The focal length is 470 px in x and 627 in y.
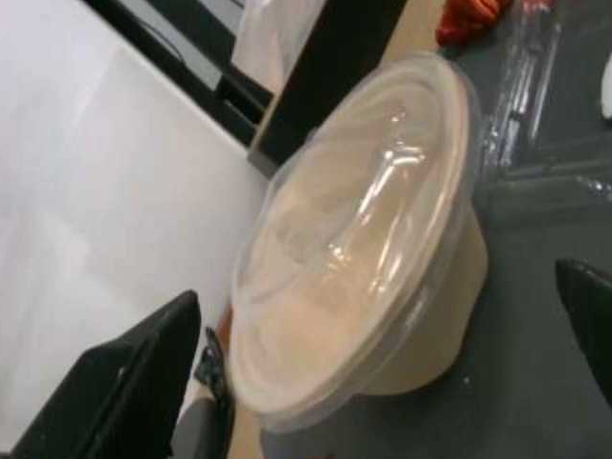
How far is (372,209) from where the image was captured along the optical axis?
0.18 m

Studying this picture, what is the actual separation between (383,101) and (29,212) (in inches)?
17.00

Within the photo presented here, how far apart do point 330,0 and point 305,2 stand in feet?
0.12

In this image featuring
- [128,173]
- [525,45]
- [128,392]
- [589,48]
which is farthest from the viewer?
[128,173]

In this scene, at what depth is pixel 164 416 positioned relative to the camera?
0.10m

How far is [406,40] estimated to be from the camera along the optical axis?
465 millimetres

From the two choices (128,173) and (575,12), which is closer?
(575,12)

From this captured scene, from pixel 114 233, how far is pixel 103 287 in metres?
0.06

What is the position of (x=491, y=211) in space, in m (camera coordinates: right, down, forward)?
(0.095, -0.007, 0.231)

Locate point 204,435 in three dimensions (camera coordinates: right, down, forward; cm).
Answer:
(-9.5, 14.5, 43.5)

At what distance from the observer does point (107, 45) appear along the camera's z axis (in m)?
0.52

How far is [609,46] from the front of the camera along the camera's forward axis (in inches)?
7.83

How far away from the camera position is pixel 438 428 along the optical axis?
0.673 ft

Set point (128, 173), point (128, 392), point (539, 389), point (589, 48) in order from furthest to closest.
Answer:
point (128, 173) → point (589, 48) → point (539, 389) → point (128, 392)

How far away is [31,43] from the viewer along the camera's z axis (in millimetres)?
501

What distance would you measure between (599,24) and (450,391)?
0.15 meters

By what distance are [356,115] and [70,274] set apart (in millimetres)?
402

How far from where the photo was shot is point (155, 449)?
0.10 m

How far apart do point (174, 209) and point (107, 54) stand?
5.69 inches

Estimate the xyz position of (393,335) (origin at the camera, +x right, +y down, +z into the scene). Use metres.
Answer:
(0.031, 0.028, 0.159)

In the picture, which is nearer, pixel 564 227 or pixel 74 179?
pixel 564 227

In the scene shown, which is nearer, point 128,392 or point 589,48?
point 128,392

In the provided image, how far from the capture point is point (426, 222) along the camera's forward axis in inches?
6.29
